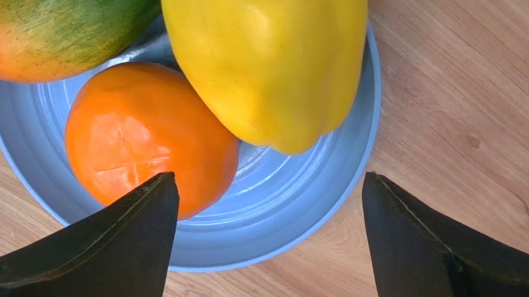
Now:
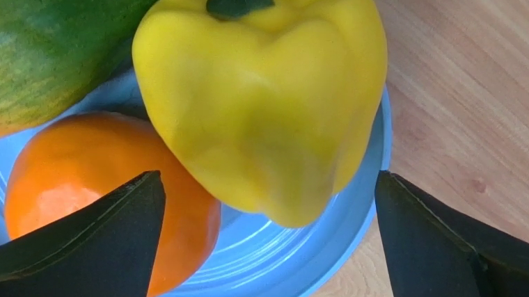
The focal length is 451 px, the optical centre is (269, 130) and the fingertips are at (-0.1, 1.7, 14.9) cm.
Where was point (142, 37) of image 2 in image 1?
out of view
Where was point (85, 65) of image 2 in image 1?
[126, 15]
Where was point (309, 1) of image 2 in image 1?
out of view
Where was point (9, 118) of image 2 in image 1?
[68, 57]
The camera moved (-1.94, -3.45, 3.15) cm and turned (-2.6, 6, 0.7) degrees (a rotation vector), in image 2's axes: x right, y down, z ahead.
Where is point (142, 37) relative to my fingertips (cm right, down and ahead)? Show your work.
In image 1: out of view, so can't triangulate
Depth by eye ~ 13.0 cm
Right of the camera = (x - centre x) * depth / focal length = (142 - 269) * 13.0 / 451 = -3.7 cm
Down from the camera = (y - centre y) * depth / focal length = (37 - 130) * 13.0 / 451 = -2.7 cm
Offset = (right, down, depth) - fingertips = (-3.7, -2.7, 13.0) - (-0.1, 1.7, 14.9) = (-3.6, -4.4, -1.9) cm
Between the fingers? no
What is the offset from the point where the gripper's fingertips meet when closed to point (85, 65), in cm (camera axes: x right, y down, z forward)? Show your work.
In image 1: (126, 15)
Lens distortion: small
Corrected for the turn = (126, 15) rotated by (2.6, -6, -0.7) degrees = (68, -10)
Shift in y = -10 - 65 = -75 px
Pixels from centre = -10 - 130 = -140 px
Depth = (focal length * move down - pixels from centre * move ahead) / shift = (451 * (-3.45) - (-140) * 3.15) / (-75) = (-1555.95 - (-441)) / (-75) = -1114.95 / (-75) = 14.9 cm
Right of the camera = (x - centre x) * depth / focal length = (85 - 269) * 14.9 / 451 = -6.1 cm
Down from the camera = (y - centre y) * depth / focal length = (65 - 130) * 14.9 / 451 = -2.1 cm
Offset = (right, down, depth) - fingertips = (-6.1, -2.1, 14.9) - (-0.1, 1.7, 14.9) = (-6.0, -3.8, 0.0) cm
Between the fingers? no
